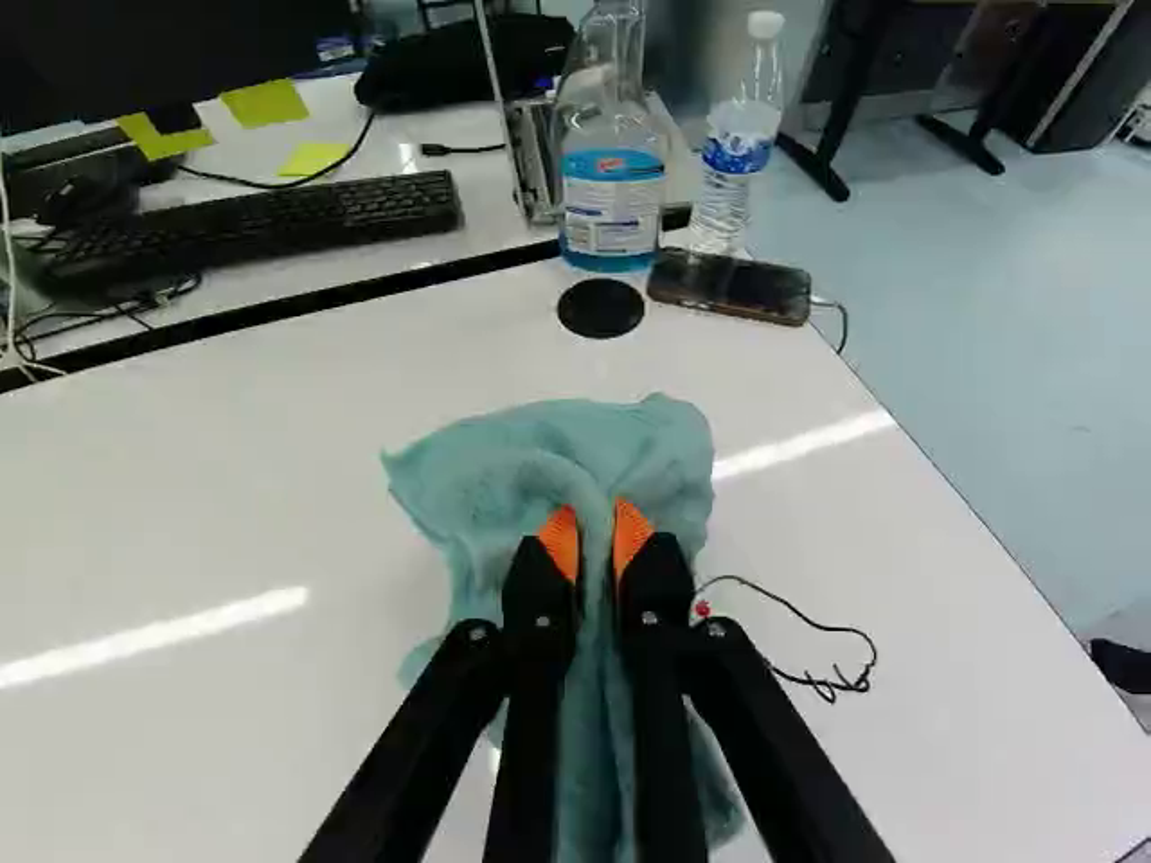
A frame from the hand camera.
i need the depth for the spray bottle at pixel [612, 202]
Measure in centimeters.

That's 40.6 centimeters.

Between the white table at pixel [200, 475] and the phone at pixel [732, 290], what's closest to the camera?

The white table is the nearer one.

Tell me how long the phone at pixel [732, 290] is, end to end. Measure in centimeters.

16.2 centimeters.

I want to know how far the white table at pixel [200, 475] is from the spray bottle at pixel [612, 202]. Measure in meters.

Straight line: 0.426 meters.

